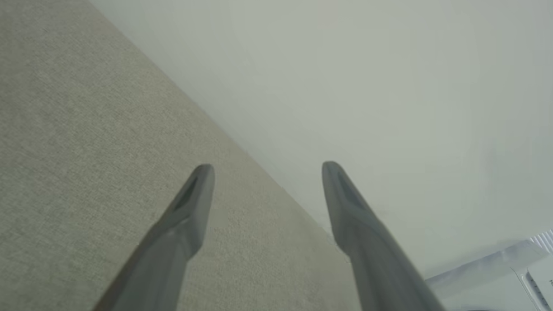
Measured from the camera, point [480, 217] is 93.6 cm away.
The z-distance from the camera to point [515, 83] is 64.9 cm.
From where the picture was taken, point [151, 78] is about 36.0 cm away.
